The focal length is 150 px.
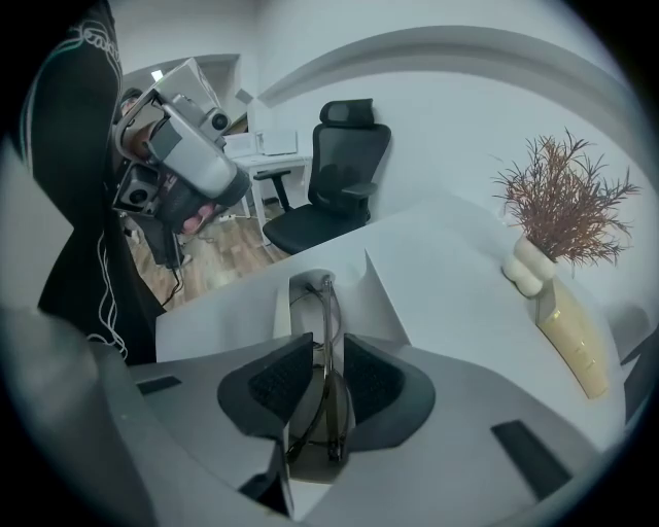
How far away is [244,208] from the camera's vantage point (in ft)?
6.177

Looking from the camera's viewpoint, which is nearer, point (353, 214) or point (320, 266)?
point (320, 266)

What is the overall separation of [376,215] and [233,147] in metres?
1.619

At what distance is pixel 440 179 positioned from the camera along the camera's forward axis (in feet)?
1.985

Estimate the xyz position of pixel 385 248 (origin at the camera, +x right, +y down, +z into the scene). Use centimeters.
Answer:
(8.9, -1.9, 23.7)

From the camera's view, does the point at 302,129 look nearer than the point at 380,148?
No

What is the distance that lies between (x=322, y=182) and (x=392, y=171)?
45.9 centimetres

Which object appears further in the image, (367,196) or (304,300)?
(367,196)

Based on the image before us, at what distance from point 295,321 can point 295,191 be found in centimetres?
154.6

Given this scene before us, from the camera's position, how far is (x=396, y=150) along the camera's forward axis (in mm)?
701

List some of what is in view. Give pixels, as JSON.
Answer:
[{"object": "open glasses case", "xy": [383, 292]}]

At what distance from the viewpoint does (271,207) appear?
210.8 cm

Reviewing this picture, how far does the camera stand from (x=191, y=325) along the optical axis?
0.400 feet

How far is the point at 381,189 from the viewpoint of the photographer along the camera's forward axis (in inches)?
35.26

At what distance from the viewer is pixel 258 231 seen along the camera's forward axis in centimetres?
168.8

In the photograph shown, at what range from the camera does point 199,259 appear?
4.396ft

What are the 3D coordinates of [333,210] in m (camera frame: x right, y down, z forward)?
(0.025, -0.339, 1.023)

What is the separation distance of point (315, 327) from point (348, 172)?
0.945 meters
